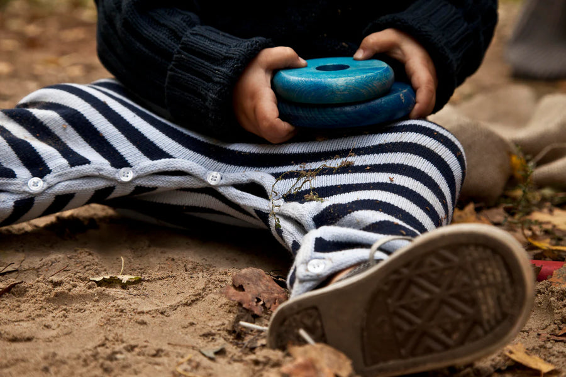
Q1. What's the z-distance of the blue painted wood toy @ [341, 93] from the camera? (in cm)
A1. Looks like 52.4 centimeters.

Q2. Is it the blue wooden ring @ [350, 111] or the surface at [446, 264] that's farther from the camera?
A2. Looks like the blue wooden ring @ [350, 111].

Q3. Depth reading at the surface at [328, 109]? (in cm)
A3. 53.4 centimeters.

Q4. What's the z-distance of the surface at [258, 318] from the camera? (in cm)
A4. Looks like 48.5 centimeters.

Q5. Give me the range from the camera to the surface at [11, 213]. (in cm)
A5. I'd estimate 54.6 centimeters.

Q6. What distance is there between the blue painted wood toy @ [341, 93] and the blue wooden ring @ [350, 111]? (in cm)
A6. It comes to 1.4 centimeters.

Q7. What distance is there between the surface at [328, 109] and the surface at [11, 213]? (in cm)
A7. Around 21.8 centimeters.

